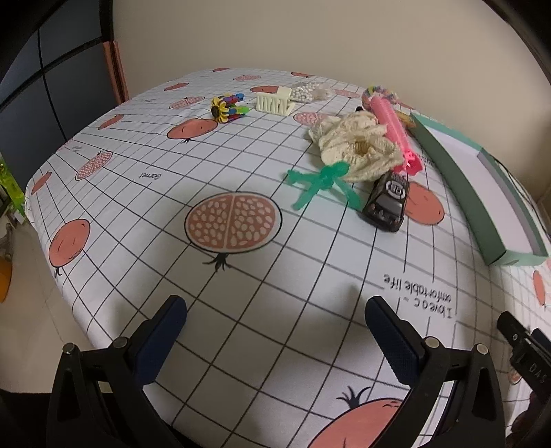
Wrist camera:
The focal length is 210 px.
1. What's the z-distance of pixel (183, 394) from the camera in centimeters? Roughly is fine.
8 cm.
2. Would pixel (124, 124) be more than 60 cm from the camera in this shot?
No.
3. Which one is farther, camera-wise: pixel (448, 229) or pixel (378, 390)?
Pixel (448, 229).
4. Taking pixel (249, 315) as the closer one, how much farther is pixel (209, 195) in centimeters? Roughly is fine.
5 cm.
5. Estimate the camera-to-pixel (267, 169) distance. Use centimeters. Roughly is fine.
19 cm.
